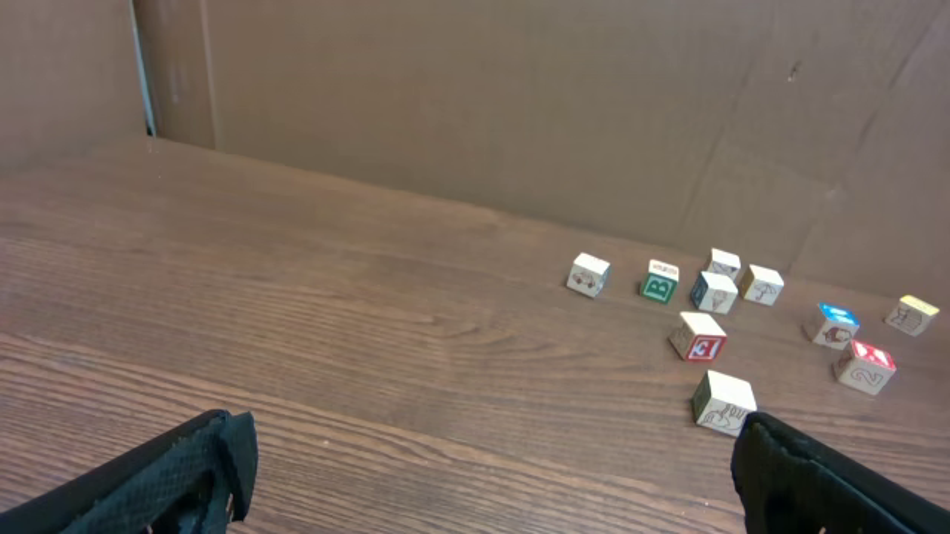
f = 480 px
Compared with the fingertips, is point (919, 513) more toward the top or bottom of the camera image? bottom
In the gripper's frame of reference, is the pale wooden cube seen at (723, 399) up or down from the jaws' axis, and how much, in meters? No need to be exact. 0.15 m down
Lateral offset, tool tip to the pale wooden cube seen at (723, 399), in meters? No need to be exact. 0.17 m right
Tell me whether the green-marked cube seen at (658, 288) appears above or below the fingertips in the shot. above
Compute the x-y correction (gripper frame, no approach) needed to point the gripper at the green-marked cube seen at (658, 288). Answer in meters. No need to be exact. 0.18 m right / 0.16 m down
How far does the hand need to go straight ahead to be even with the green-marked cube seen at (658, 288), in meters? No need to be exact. 0.35 m
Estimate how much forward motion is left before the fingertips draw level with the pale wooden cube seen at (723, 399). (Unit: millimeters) 182 mm
